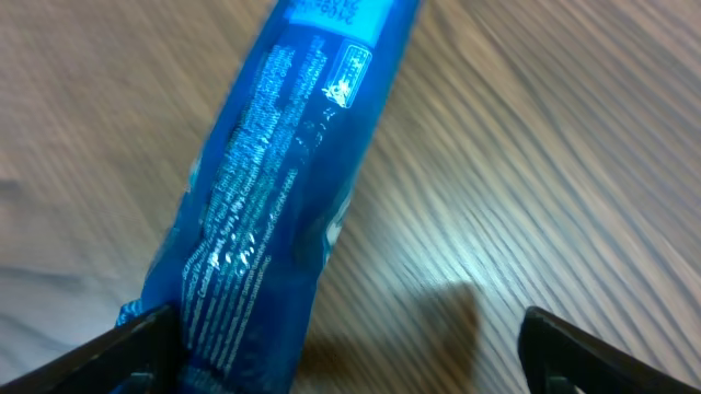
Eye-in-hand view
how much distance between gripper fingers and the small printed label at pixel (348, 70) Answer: roughly 68 millimeters
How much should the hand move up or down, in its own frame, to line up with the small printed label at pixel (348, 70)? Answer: up 62 millimeters
